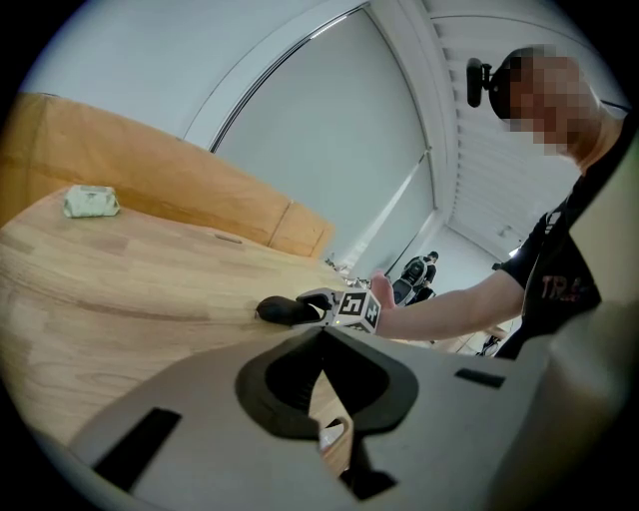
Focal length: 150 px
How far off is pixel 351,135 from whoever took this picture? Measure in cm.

90.4 cm

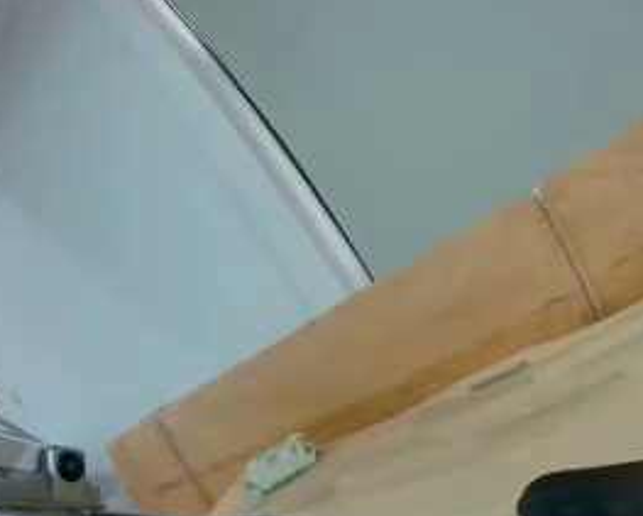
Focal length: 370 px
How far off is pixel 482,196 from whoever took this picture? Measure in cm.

88.4 cm

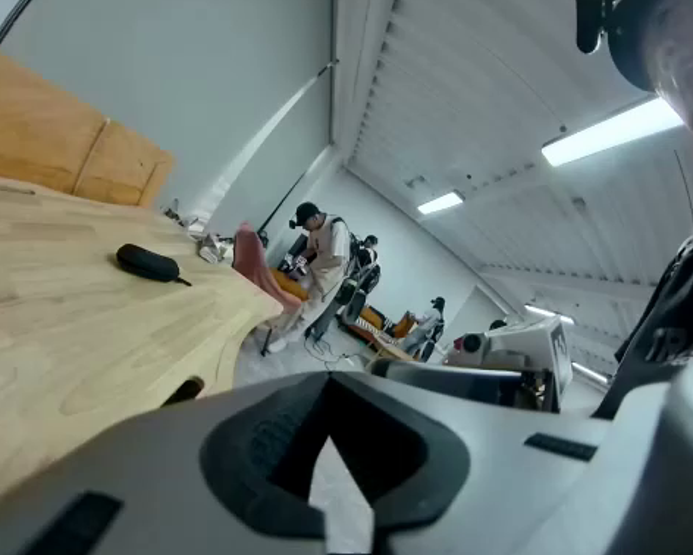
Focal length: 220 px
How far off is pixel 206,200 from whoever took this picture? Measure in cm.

154.5 cm

